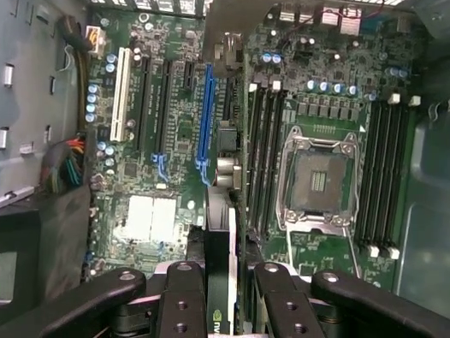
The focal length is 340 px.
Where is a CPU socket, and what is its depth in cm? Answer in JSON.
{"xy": [317, 197], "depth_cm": 32.9}
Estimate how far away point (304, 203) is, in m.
0.33
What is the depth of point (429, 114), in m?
0.32
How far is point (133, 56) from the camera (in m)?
0.32
